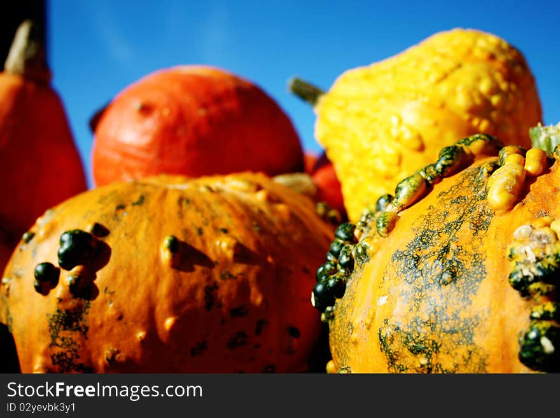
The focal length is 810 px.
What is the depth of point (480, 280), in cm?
32.5
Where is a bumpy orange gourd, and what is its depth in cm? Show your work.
Pixel: (421, 109)
Opposite edges: (324, 147), (528, 67)
Size in pixels = √((528 - 324)² + (147 - 67)²) = 219 px
Physical size ≈ 13.0 cm
Distance from the camera = focal length · physical size / size in pixels = 810 · 13.0 / 219 = 48.1 cm
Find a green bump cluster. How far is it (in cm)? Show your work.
Pixel: (431, 178)
Opposite edges: (375, 219), (490, 135)
Size in pixels = √((490 - 375)² + (219 - 135)²) = 142 px
Physical size ≈ 6.5 cm
Distance from the camera = focal length · physical size / size in pixels = 810 · 6.5 / 142 = 37.1 cm
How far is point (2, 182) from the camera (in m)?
0.587
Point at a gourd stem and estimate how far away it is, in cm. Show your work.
Pixel: (28, 54)
Opposite edges: (23, 21), (31, 78)
Size in pixels = √((31 - 23)² + (78 - 21)²) = 58 px
Physical size ≈ 4.6 cm
Distance from the camera = focal length · physical size / size in pixels = 810 · 4.6 / 58 = 64.2 cm
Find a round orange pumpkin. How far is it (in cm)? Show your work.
Pixel: (193, 128)
Opposite edges: (95, 130), (292, 126)
Size in pixels = √((292 - 95)² + (130 - 126)²) = 197 px
Physical size ≈ 14.2 cm
Distance from the camera = focal length · physical size / size in pixels = 810 · 14.2 / 197 = 58.4 cm
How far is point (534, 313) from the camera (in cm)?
31.0
